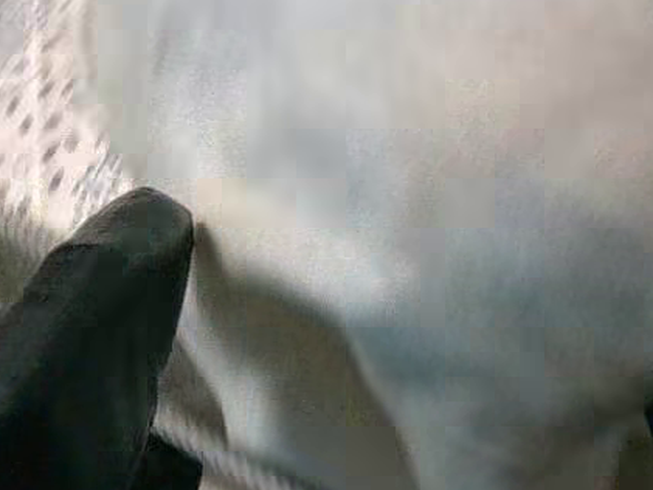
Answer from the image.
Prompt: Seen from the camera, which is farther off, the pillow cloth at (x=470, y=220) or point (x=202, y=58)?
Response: Point (x=202, y=58).

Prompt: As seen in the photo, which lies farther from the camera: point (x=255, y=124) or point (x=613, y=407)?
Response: Point (x=255, y=124).

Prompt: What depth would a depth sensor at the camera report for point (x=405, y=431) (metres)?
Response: Around 0.091 m.

